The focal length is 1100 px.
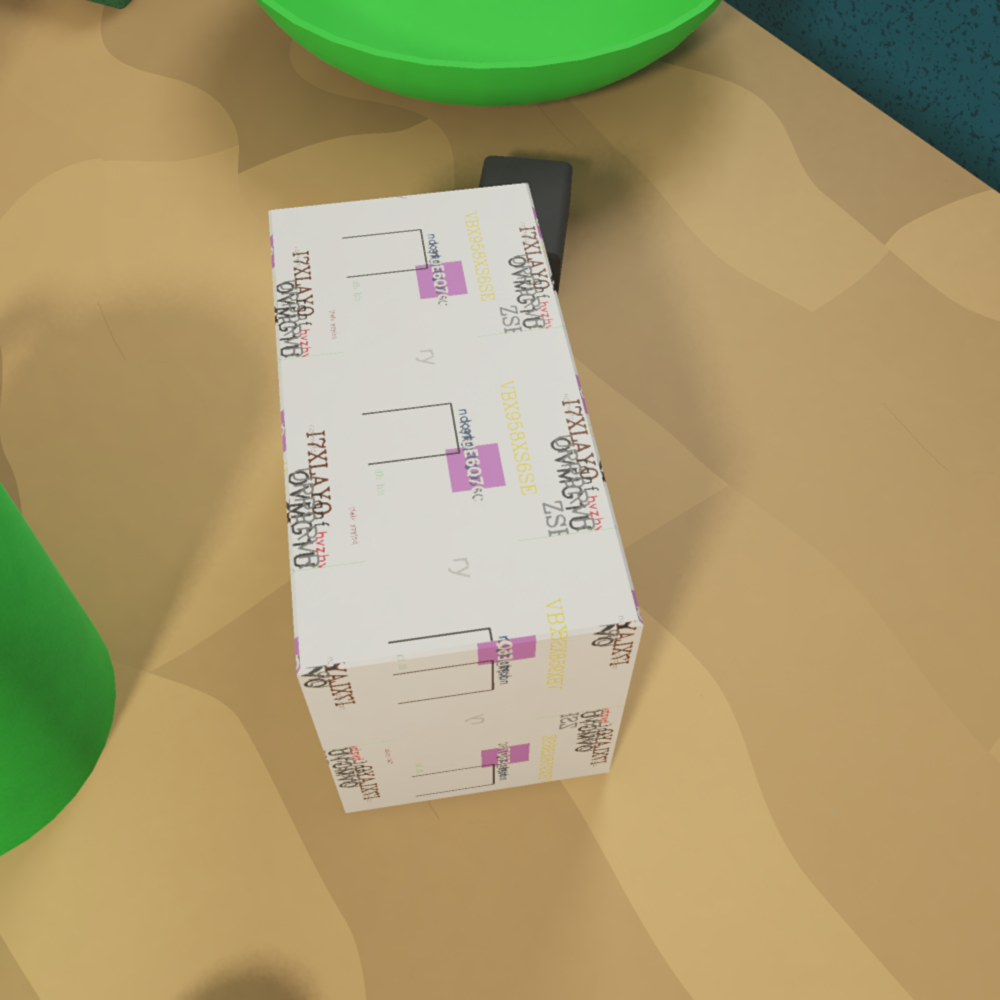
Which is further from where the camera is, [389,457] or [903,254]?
[903,254]

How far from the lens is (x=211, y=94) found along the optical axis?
0.409 meters

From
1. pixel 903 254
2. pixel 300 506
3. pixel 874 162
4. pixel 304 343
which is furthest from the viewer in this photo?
pixel 874 162

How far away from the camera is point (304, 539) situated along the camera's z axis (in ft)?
0.685

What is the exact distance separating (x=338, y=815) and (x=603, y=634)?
9.4 centimetres

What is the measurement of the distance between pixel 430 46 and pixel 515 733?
0.958ft

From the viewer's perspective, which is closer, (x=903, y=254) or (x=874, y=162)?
(x=903, y=254)

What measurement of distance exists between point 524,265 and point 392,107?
18.5cm

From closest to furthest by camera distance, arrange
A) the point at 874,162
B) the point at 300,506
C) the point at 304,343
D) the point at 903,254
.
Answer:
the point at 300,506 < the point at 304,343 < the point at 903,254 < the point at 874,162

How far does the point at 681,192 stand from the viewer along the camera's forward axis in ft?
1.243

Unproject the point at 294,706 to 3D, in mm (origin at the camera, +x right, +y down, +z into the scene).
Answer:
(-51, 51, 272)

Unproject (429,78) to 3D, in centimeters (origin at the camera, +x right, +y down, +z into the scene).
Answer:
(-2.3, -13.5, 35.1)

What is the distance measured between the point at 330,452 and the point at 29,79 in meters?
0.283

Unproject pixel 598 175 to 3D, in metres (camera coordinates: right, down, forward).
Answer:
(0.034, -0.113, 0.384)

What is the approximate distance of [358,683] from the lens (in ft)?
0.658

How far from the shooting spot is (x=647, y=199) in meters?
0.377

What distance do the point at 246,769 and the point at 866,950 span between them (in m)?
0.147

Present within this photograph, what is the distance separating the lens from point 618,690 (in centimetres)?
22.2

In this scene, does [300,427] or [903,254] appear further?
[903,254]

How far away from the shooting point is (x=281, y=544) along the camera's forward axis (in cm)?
29.9

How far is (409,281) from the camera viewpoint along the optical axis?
0.247 meters

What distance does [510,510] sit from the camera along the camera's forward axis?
8.37 inches
